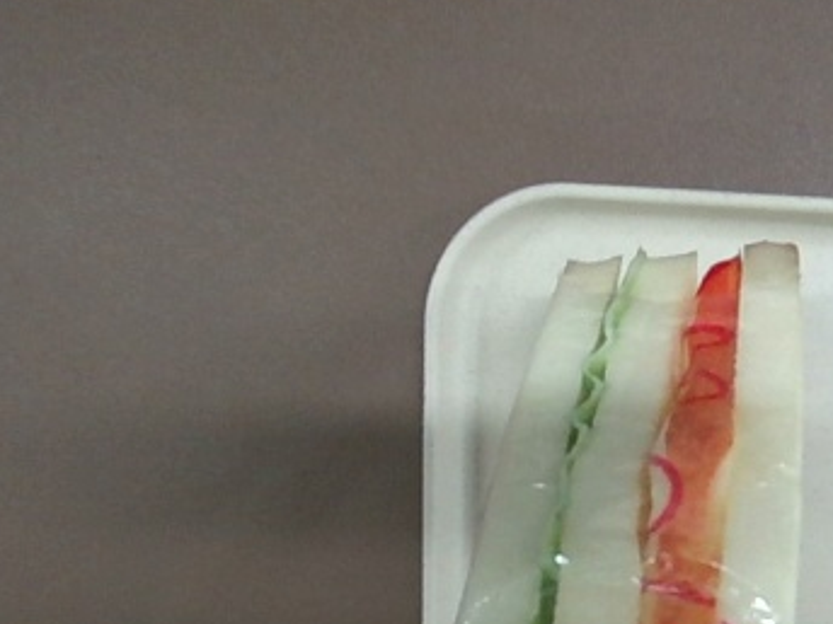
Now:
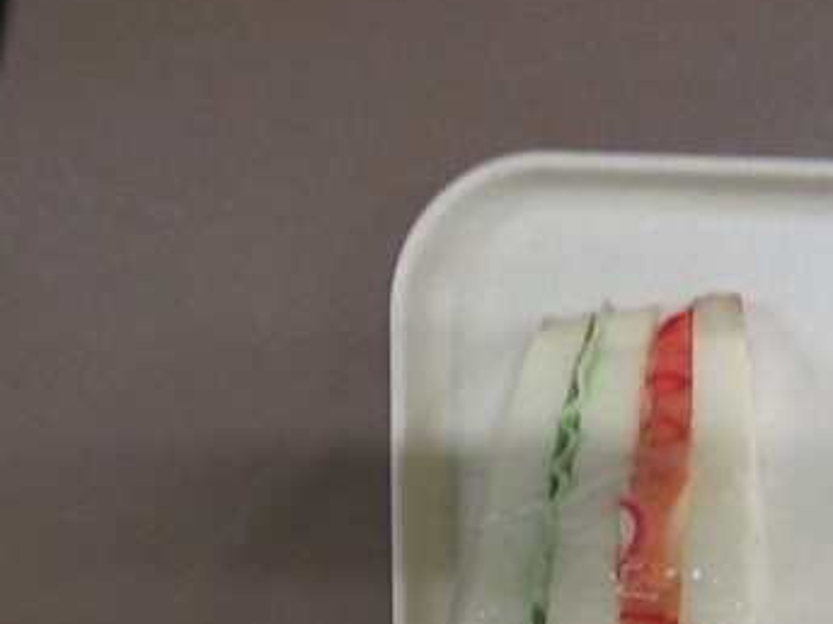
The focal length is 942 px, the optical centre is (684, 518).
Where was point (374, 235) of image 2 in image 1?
[407, 251]
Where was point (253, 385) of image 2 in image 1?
[293, 385]
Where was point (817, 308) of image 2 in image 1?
[810, 326]
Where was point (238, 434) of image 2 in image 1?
[279, 429]
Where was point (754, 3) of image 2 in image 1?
[758, 50]
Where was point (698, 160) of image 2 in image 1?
[706, 192]
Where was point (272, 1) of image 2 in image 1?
[316, 34]
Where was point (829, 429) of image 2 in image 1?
[818, 435]
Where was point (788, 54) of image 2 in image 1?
[788, 96]
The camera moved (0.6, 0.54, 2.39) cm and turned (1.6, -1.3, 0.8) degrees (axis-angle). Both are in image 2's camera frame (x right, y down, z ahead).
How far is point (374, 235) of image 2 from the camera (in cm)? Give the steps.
Match in image 1: (407, 251)
Lens distortion: small
With the camera's turn undone = (407, 251) rotated by (-1.6, 1.3, -0.8) degrees = (429, 284)
Parallax in x = 429 - 374 = 55 px
Pixels from centre = 429 - 684 = -255 px
Depth = (focal length * move right - pixels from centre * move ahead) / parallax = (942 * 0.6 - (-255) * 2.39) / 55 = (565.2 - (-609.45)) / 55 = 1174.65 / 55 = 21.4 cm
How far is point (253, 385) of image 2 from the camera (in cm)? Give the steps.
Match in image 1: (293, 385)
Lens distortion: small
With the camera's turn undone = (293, 385) rotated by (-1.6, 1.3, -0.8) degrees = (318, 418)
Parallax in x = 318 - 253 = 65 px
Pixels from centre = 318 - 684 = -366 px
Depth = (focal length * move right - pixels from centre * move ahead) / parallax = (942 * 0.6 - (-366) * 2.39) / 65 = (565.2 - (-874.74)) / 65 = 1439.94 / 65 = 22.2 cm
